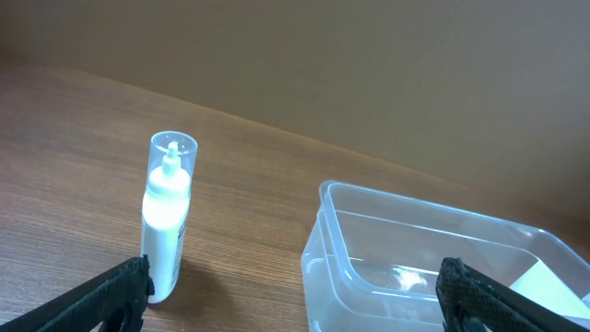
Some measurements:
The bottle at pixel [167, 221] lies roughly 0.133 metres from the fingertips.
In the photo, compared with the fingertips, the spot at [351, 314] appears lower.
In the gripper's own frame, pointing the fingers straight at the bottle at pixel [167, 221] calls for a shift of 0.085 metres left and 0.047 metres down.
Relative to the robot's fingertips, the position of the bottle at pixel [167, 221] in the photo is higher.
